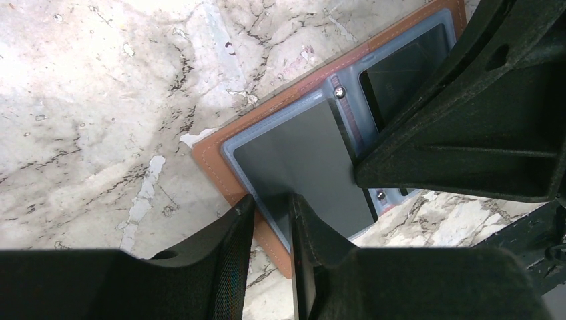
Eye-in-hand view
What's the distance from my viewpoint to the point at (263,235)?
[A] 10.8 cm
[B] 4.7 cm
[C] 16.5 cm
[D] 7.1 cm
[C] 16.5 cm
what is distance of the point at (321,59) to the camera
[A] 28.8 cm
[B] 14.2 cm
[B] 14.2 cm
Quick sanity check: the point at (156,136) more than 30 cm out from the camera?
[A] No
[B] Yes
[A] No
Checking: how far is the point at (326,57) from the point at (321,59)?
0.3 cm.
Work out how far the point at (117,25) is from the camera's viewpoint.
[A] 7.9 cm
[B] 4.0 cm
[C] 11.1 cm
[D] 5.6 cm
[C] 11.1 cm
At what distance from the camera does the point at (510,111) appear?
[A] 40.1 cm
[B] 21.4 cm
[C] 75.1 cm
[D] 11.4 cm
[D] 11.4 cm
